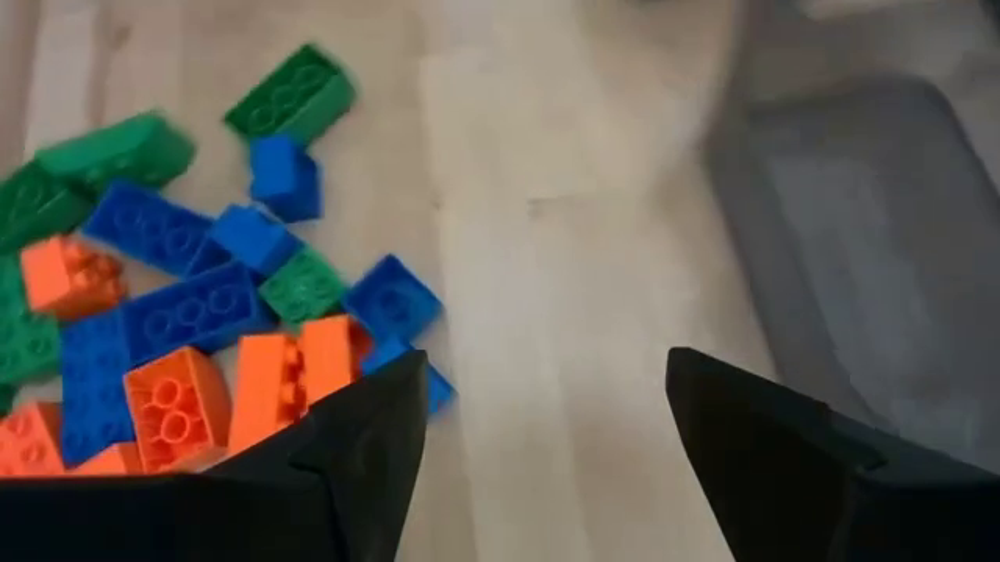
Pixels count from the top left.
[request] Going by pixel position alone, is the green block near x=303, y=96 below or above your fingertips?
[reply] above
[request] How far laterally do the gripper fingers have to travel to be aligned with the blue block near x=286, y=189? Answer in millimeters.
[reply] left: 111mm
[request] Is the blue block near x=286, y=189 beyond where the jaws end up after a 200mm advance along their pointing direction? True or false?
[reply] false
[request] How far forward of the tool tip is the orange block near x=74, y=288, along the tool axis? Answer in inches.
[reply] 4.6in
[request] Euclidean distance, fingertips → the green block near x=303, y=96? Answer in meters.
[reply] 0.223m
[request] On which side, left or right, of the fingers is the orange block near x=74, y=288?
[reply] left
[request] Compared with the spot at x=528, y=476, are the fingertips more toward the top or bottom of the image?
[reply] top
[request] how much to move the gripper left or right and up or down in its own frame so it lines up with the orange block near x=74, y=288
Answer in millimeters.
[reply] left: 207mm, down: 27mm
